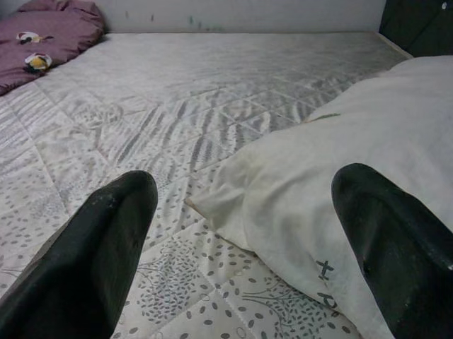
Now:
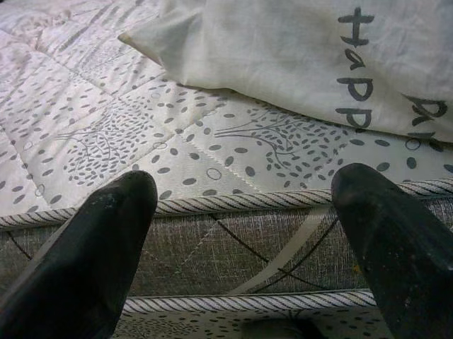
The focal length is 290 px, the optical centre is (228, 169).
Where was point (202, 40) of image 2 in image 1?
[240, 219]
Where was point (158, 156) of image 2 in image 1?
[204, 307]
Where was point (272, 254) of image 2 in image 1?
out of view
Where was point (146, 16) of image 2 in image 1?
[188, 137]
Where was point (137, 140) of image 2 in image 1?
[189, 288]
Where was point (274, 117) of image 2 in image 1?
[282, 290]
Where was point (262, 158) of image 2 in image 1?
[272, 326]
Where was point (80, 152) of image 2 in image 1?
[148, 290]
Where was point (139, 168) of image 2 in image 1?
[191, 316]
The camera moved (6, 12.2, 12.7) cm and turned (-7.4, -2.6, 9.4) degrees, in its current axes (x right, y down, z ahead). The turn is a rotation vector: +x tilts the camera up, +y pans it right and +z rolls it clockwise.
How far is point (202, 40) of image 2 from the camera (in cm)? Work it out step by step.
Same point in image 1: (240, 219)
Lens distortion: small
Without the rotation = (240, 219) rotated by (7.4, 2.6, -9.4) degrees = (258, 178)
Parallax in y = 178 - 40 = 138 px
Pixels from centre = 178 - 169 = 9 px
Depth = (focal length * move down - pixels from centre * move ahead) / parallax = (290 * 12.2 - 9 * 12.7) / 138 = (3538 - 114.3) / 138 = 3423.7 / 138 = 24.8 cm
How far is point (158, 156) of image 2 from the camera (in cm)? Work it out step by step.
Same point in image 1: (204, 307)
Lens distortion: small
Without the rotation = (204, 307) rotated by (7.4, 2.6, -9.4) degrees = (237, 264)
Parallax in y = 264 - 156 = 108 px
Pixels from centre = 264 - 169 = 95 px
Depth = (focal length * move down - pixels from centre * move ahead) / parallax = (290 * 12.2 - 95 * 12.7) / 108 = (3538 - 1206.5) / 108 = 2331.5 / 108 = 21.6 cm
